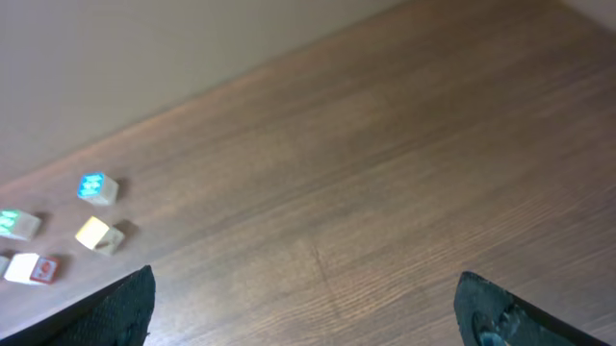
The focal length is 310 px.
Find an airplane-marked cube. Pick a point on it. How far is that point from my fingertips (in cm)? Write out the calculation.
Where the fingertips would meet: at (304, 286), depth ≈ 9.5 cm
Airplane-marked cube: at (97, 192), depth ≈ 39.2 cm
Ahead = object depth − fingertip depth = 39.2 − 9.5 = 29.7 cm
Right of the fingertips ≈ -26.2 cm
Down from the fingertips ≈ -0.9 cm
Straight-line distance = √(ahead² + right² + down²) = √(29.7² + (-26.2)² + (-0.9)²) = 39.6 cm
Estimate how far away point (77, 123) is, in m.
0.452
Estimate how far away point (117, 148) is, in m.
0.460
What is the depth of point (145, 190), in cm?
41.4
